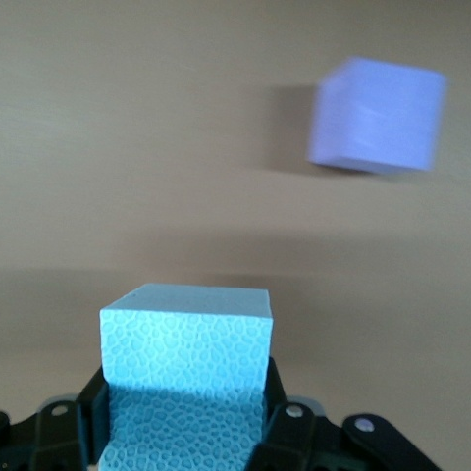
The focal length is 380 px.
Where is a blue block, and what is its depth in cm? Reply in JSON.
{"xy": [185, 348], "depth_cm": 12.9}
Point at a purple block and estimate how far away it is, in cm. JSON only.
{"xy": [377, 117], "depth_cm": 23.3}
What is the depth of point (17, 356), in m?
0.289
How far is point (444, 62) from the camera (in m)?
0.291
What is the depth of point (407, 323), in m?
0.317
